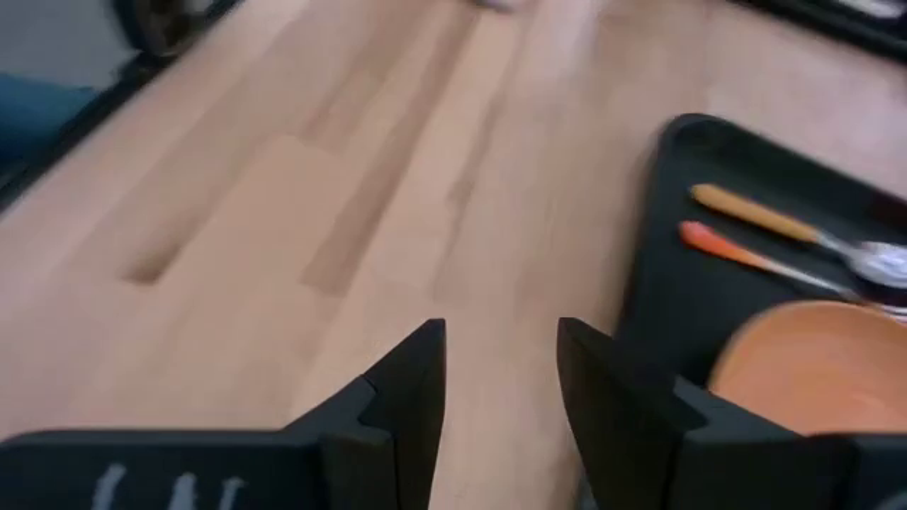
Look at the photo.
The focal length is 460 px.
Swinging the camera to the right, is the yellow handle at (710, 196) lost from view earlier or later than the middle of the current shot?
later
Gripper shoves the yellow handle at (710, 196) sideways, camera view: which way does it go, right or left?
right
